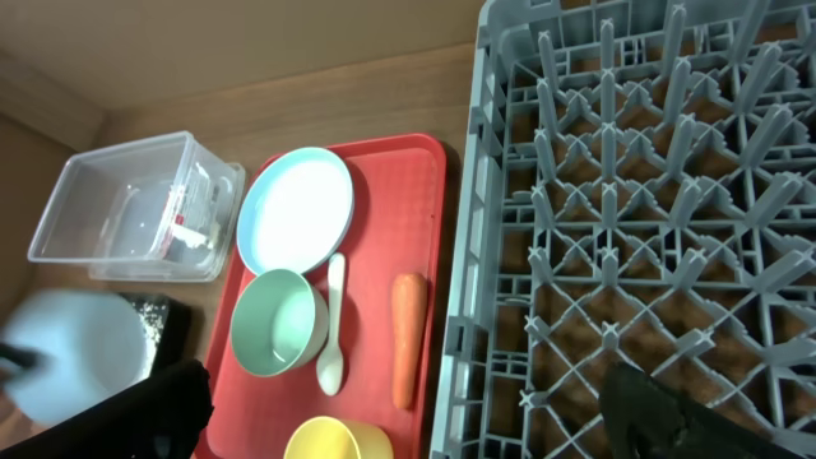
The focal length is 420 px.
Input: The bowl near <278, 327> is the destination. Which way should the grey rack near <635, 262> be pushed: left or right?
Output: Left.
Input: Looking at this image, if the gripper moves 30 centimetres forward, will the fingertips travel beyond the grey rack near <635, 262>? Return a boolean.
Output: True
